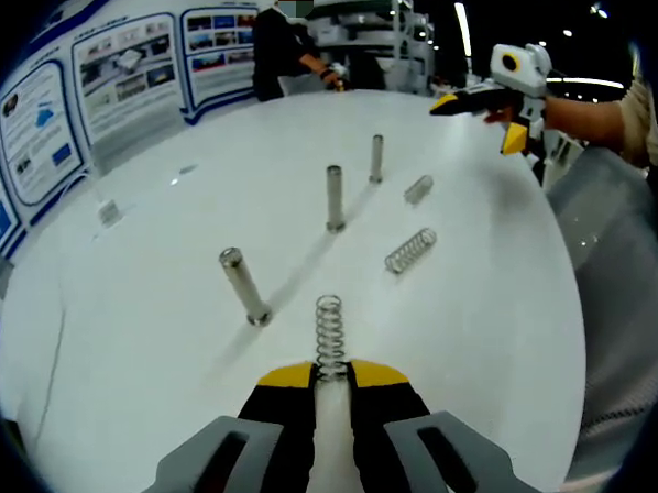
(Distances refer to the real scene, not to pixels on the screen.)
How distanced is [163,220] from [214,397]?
0.758 feet

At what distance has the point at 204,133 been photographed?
0.602 meters

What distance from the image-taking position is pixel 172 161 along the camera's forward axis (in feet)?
1.406

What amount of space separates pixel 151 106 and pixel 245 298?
2157 mm

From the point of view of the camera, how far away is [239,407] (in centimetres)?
10.0

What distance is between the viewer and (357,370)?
0.093 meters

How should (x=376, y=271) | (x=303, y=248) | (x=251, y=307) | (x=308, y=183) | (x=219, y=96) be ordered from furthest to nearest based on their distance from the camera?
(x=219, y=96) > (x=308, y=183) > (x=303, y=248) > (x=376, y=271) > (x=251, y=307)

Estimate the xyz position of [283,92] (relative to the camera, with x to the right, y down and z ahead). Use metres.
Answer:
(-0.277, -0.947, 1.196)

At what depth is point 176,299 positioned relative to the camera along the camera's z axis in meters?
0.154

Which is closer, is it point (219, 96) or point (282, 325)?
point (282, 325)

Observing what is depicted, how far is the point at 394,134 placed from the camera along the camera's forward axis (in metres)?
0.436

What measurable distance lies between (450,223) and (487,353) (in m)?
0.135

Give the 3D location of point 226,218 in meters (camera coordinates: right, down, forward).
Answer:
(-0.109, -0.030, 0.231)

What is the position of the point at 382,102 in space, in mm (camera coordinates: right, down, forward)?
(226, -607, 835)

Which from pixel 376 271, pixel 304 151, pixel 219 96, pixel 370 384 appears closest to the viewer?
pixel 370 384

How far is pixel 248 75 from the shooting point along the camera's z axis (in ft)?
6.201

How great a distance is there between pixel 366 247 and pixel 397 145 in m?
0.279

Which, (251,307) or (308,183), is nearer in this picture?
(251,307)

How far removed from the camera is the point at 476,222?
21.2cm

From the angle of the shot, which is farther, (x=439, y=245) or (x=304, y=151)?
(x=304, y=151)

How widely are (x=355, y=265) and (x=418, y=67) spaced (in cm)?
356.6

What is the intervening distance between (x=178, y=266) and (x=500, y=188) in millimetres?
415

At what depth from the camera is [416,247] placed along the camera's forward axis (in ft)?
0.614
